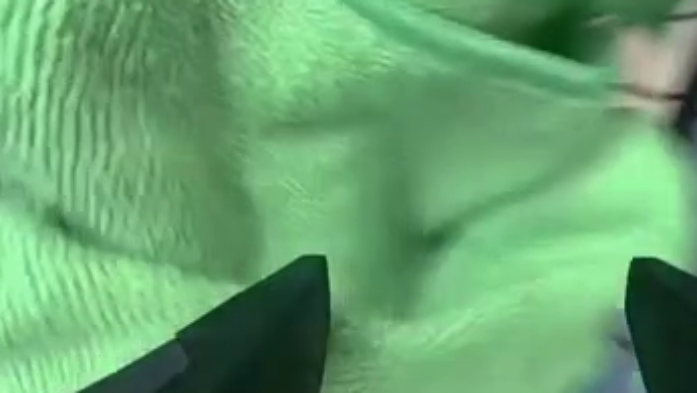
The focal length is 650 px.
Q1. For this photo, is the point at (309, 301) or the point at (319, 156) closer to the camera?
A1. Pretty sure it's the point at (309, 301).

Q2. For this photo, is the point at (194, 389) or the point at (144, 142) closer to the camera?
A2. Pretty sure it's the point at (194, 389).

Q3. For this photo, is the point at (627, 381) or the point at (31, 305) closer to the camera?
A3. Pretty sure it's the point at (31, 305).

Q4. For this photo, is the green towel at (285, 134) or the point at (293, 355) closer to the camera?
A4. Pretty sure it's the point at (293, 355).

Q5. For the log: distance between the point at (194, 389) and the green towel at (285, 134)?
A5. About 6.1 centimeters, straight-line.

